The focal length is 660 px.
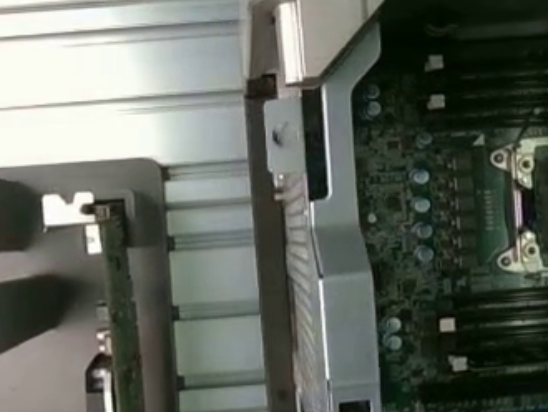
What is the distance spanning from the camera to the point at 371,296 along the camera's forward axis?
0.202 meters

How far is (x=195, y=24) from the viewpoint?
372mm

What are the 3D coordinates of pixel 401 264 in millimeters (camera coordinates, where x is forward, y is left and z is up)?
(353, -68, -32)

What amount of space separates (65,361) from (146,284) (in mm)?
63

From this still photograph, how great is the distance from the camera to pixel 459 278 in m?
0.355

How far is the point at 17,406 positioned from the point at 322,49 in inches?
10.65

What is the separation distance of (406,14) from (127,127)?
162 mm

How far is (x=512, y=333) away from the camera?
0.353 metres

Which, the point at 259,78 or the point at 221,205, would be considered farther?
the point at 221,205

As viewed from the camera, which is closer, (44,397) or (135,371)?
(135,371)

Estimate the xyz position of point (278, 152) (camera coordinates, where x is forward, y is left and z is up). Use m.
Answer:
(0.219, -0.001, 0.018)

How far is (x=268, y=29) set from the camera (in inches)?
9.43

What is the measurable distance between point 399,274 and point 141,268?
14.2 cm

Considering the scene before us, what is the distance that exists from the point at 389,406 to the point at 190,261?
0.136 m

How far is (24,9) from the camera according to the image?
1.214ft

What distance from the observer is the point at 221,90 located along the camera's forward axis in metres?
0.371

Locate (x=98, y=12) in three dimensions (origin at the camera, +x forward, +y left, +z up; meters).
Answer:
(0.371, 0.099, 0.109)

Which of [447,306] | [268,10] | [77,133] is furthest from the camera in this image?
[77,133]

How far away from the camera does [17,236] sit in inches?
13.62

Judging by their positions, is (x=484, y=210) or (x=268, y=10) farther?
(x=484, y=210)

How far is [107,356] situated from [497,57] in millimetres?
254

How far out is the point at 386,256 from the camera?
35.3cm

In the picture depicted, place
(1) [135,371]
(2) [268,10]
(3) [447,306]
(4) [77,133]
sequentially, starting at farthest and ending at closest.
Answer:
1. (4) [77,133]
2. (3) [447,306]
3. (1) [135,371]
4. (2) [268,10]
